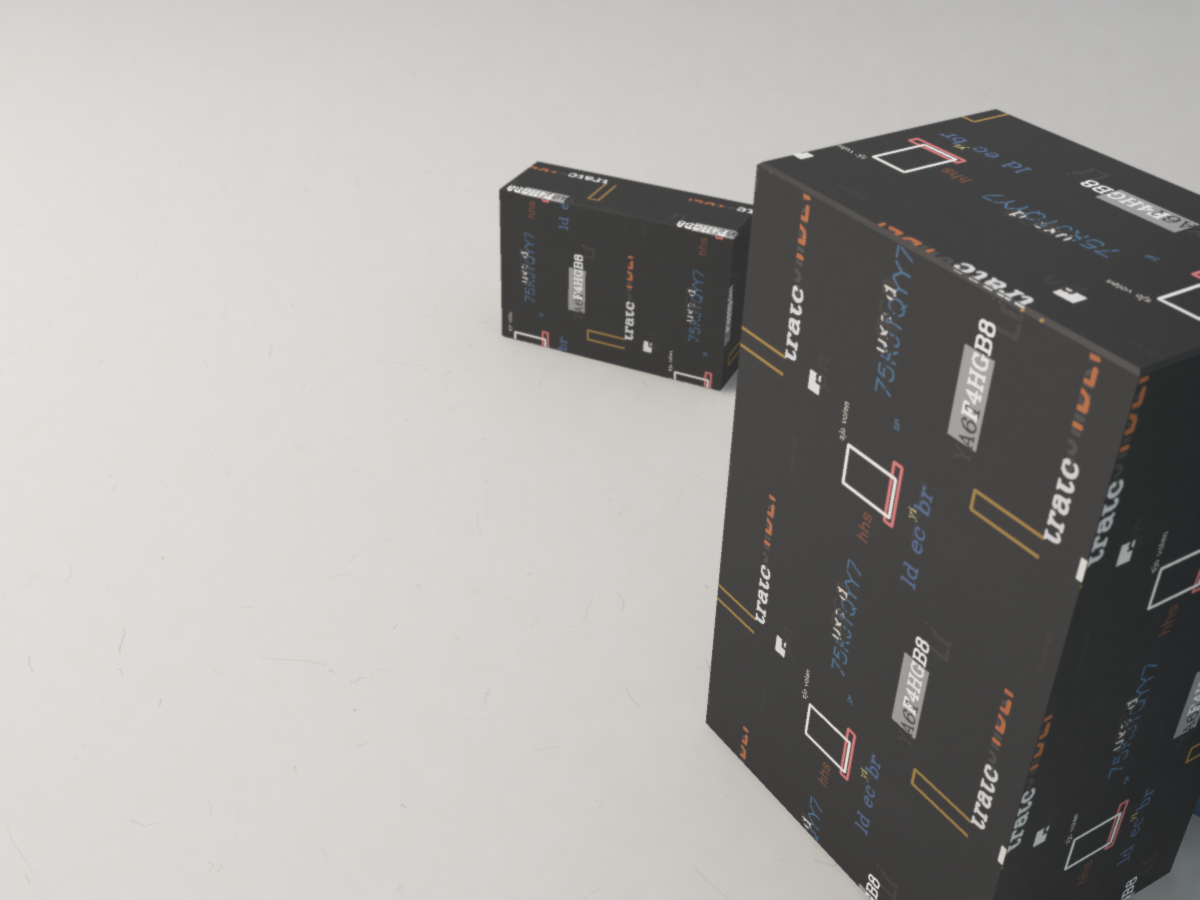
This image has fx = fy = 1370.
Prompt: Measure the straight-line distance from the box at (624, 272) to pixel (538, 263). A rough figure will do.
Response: 35 millimeters

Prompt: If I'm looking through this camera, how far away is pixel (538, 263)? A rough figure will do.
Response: 511 millimeters

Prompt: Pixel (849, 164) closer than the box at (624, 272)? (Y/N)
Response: Y

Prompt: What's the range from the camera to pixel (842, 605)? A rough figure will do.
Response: 293 millimeters

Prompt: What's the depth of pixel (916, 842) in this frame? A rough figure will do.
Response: 294 millimeters

